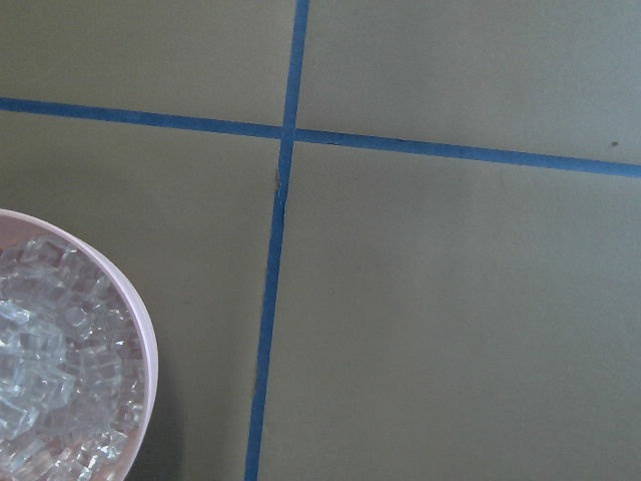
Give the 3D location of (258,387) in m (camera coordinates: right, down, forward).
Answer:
(-0.048, 0.114, 0.357)

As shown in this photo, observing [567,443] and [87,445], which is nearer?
[87,445]

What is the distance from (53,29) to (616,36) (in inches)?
17.70

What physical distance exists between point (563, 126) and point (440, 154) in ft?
0.334

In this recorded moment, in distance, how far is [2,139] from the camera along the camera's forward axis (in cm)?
35.9

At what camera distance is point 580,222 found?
0.367m

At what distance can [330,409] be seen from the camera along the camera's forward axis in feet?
1.174

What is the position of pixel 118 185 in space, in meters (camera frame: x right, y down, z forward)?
(-0.158, -0.041, 0.360)

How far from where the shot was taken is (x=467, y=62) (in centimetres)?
36.9

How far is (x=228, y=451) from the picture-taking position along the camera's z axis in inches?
13.97

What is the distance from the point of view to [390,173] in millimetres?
365

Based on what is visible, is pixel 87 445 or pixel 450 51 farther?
pixel 450 51

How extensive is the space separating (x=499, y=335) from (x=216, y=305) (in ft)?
0.727

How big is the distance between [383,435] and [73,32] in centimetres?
39.7

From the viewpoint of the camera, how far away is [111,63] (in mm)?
363

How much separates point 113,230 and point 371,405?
0.789 ft

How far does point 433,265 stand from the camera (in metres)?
0.364

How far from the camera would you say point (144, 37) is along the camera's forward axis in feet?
1.194

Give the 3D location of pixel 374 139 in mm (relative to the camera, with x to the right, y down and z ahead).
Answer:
(41, -78, 366)

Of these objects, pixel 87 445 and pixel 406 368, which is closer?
pixel 87 445

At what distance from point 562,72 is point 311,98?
20.2 centimetres
